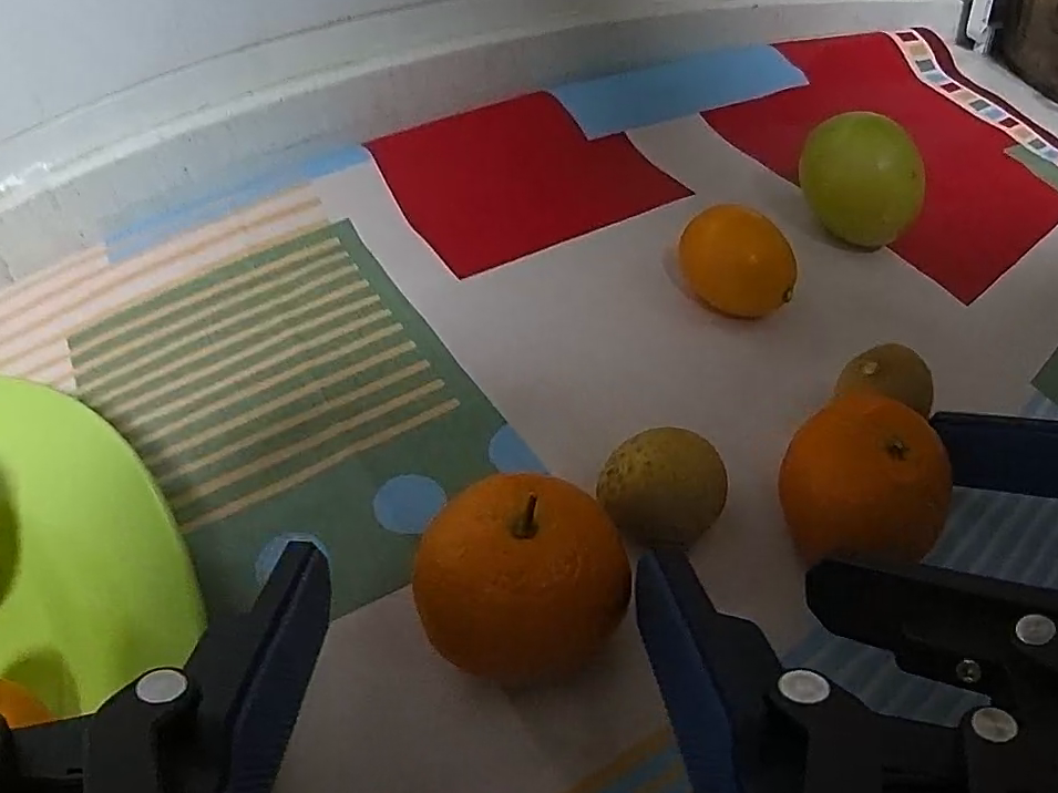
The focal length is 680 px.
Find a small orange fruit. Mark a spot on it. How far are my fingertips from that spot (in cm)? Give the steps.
Where the fingertips would meet: at (483, 560), depth ≈ 13.1 cm
Small orange fruit: at (520, 567), depth ≈ 11.0 cm
Ahead = object depth - fingertip depth = 11.0 - 13.1 = -2.1 cm
Right of the fingertips ≈ 0.6 cm
Down from the fingertips ≈ -0.4 cm
Straight-line distance = √(ahead² + right² + down²) = √((-2.1)² + 0.6² + (-0.4)²) = 2.2 cm
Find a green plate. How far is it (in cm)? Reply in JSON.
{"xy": [94, 601], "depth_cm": 12.5}
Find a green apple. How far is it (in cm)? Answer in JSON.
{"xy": [858, 162], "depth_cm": 20.1}
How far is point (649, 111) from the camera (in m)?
0.28
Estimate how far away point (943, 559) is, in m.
0.14
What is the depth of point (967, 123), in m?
0.31
